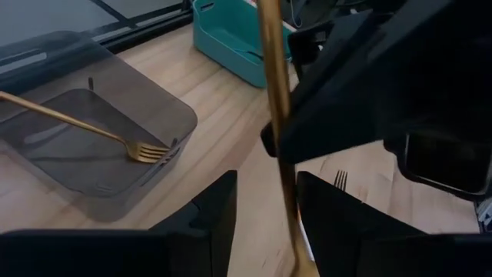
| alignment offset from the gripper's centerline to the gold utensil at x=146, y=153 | left by 13.9 cm and down by 6.7 cm |
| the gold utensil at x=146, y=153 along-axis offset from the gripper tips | 19.4 cm |
